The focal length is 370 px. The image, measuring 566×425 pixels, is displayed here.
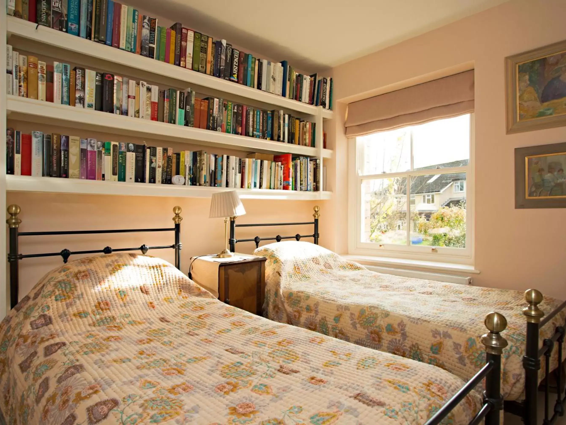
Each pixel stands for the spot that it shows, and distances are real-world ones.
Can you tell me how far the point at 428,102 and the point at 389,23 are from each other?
27.7 inches

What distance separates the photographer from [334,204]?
369cm

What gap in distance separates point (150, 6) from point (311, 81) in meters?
1.53

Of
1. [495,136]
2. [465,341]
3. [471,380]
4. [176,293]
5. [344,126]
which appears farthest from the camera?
[344,126]

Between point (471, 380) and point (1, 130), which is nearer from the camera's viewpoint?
point (471, 380)

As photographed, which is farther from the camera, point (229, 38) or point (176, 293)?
point (229, 38)

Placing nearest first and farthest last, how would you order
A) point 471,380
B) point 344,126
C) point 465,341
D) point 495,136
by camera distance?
point 471,380
point 465,341
point 495,136
point 344,126

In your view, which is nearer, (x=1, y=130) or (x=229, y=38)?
(x=1, y=130)

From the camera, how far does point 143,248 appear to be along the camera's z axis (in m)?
2.48

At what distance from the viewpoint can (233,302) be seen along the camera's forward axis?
2.49 metres

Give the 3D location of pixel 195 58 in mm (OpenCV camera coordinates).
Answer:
(-624, -1092, 2615)

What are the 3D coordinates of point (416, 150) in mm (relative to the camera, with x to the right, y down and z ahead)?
(1199, -555, 3364)

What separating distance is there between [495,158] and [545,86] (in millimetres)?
530

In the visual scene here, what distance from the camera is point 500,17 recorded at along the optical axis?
8.75ft

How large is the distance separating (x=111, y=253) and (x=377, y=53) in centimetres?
279

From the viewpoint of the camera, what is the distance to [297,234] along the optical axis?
3.63 m

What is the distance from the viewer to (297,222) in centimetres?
372

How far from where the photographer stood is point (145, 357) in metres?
1.35

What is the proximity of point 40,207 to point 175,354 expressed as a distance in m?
1.40

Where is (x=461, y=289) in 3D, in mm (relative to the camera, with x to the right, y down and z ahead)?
(1155, 498, 2427)

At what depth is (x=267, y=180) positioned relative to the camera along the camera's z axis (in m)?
3.15

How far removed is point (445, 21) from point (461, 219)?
61.1 inches

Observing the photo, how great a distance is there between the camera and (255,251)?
9.64 ft
